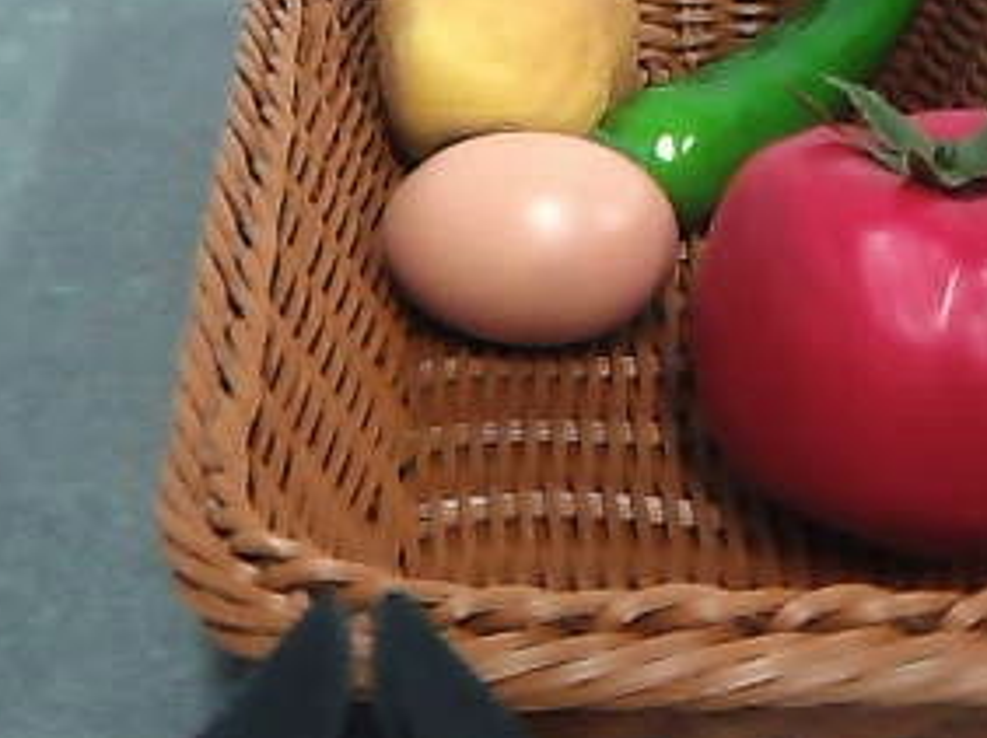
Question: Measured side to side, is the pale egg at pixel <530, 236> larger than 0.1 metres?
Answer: no

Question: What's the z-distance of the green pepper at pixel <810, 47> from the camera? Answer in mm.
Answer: Roughly 377 millimetres.

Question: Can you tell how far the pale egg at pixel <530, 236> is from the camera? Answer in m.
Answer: Around 0.307 metres.

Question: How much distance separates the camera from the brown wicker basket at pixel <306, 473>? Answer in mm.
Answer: Maybe 256 millimetres.

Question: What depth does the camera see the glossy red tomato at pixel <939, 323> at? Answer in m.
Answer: 0.237 metres from the camera.

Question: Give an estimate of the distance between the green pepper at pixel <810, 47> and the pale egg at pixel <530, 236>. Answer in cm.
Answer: My estimate is 11.2 centimetres.

